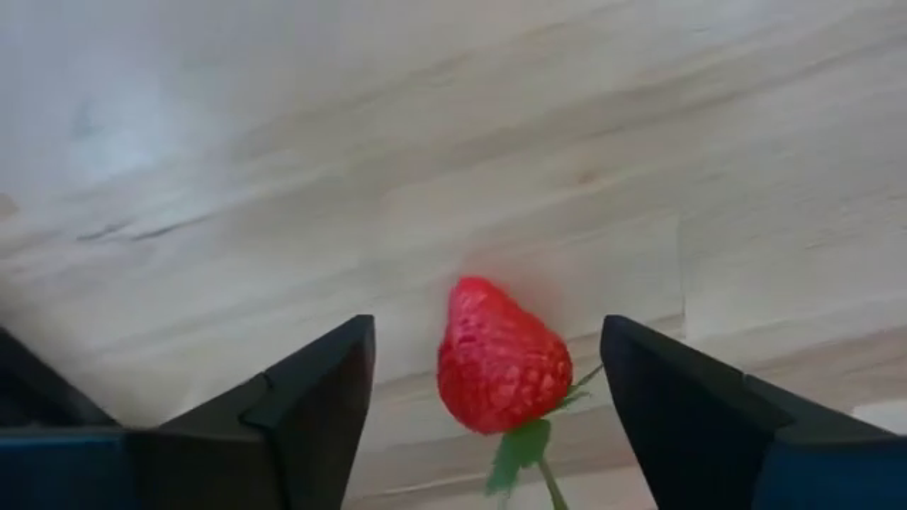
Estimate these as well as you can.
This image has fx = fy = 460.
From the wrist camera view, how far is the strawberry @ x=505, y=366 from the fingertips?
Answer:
12 millimetres
